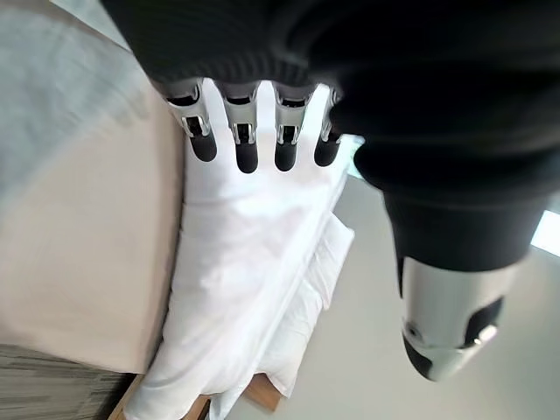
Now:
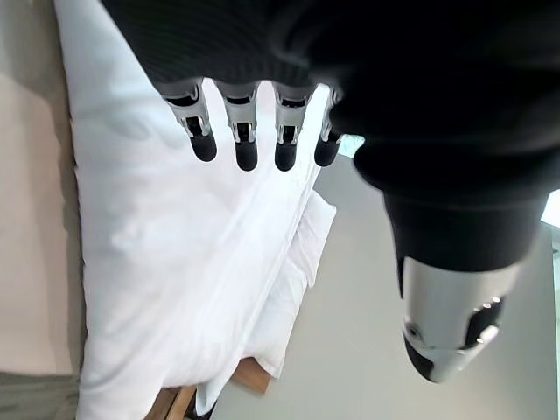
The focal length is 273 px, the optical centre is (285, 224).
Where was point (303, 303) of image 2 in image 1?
[316, 324]
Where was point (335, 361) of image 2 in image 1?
[346, 386]
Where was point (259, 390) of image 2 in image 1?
[269, 408]
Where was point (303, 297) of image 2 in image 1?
[317, 319]
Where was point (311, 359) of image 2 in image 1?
[322, 381]
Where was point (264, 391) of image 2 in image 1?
[274, 409]
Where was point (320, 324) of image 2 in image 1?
[333, 346]
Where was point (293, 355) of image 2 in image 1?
[304, 376]
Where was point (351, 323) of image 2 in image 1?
[363, 348]
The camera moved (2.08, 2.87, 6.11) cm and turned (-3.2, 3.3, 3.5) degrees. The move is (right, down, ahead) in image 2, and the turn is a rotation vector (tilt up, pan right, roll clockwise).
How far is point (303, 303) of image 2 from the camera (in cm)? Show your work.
Match in image 1: (316, 324)
Lens distortion: small
Without the rotation = (316, 324) rotated by (3.2, -3.3, -3.5) degrees = (305, 305)
Parallax in x = 305 - 303 = 2 px, too small to triangulate
Depth ≈ 138.2 cm
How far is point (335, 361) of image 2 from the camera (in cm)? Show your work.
Match in image 1: (346, 386)
Lens distortion: small
Without the rotation = (346, 386) rotated by (3.2, -3.3, -3.5) degrees = (337, 361)
Parallax in x = 337 - 335 = 2 px, too small to triangulate
Depth ≈ 126.3 cm
